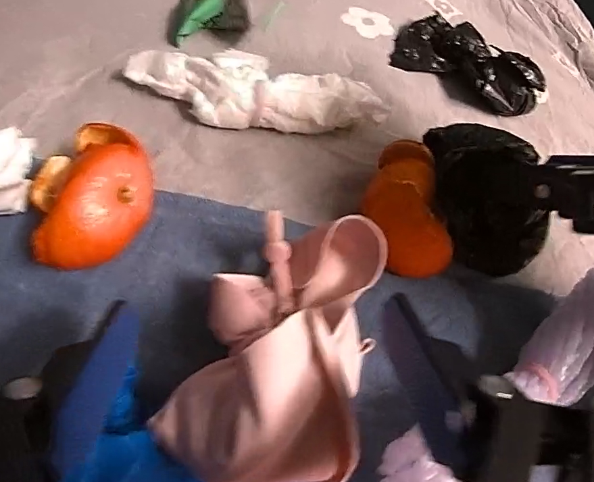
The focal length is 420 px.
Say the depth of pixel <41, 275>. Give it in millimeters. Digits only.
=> 150
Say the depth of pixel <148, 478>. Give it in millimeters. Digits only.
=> 98
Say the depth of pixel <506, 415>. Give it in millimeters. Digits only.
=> 69
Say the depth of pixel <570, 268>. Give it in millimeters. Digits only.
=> 213
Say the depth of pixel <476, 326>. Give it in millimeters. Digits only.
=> 180
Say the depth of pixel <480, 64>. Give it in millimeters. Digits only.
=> 270
